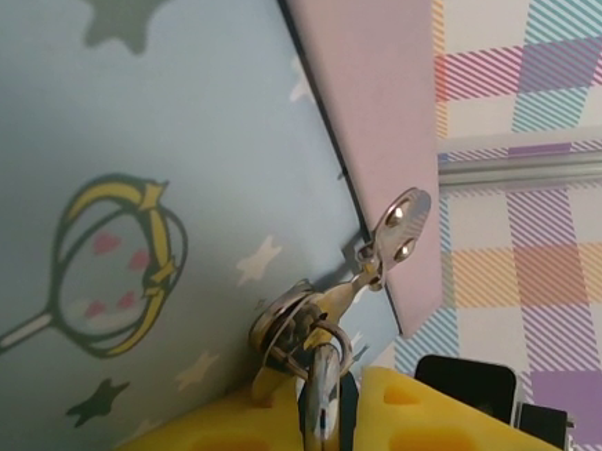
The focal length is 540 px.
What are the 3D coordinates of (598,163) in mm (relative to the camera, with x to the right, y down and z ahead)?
(433, -90, 764)

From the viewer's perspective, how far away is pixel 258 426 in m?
0.072

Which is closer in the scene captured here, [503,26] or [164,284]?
[164,284]

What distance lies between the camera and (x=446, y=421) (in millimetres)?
72

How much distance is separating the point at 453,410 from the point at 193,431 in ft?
0.114

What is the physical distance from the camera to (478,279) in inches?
30.38

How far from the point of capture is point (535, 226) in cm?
78.2

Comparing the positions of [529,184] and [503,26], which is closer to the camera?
[503,26]

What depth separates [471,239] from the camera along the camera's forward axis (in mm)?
799

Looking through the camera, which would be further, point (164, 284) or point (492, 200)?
point (492, 200)

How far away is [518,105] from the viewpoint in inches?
27.21

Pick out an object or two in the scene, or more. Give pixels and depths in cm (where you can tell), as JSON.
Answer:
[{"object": "key", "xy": [325, 446], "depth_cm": 6.8}, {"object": "small silver ring", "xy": [287, 328]}, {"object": "shiny clasp", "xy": [394, 228], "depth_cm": 10.1}]

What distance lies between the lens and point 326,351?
3.01 inches

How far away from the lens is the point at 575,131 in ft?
2.411

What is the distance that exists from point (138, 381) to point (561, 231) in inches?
31.80

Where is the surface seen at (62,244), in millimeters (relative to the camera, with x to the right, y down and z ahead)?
(-22, 2, 51)

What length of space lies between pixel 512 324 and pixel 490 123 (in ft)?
0.911

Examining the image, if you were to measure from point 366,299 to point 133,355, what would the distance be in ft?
0.216
